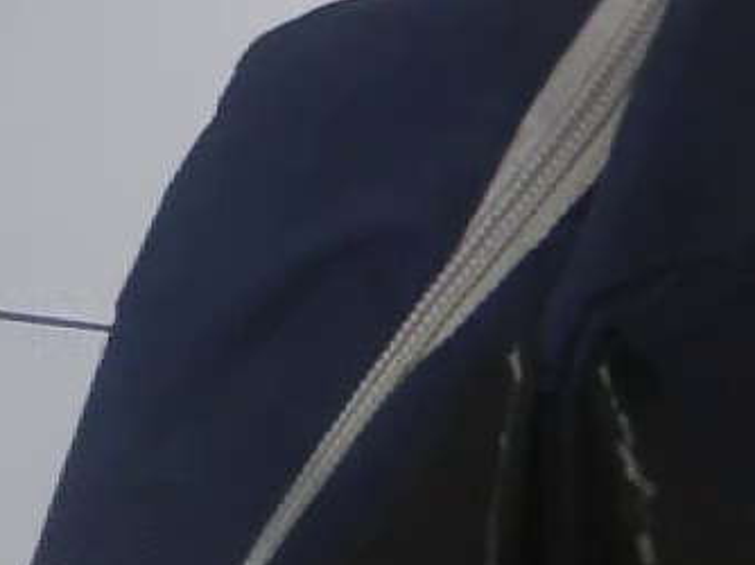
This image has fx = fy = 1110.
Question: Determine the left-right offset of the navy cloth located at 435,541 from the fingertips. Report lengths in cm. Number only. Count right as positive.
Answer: -1.0

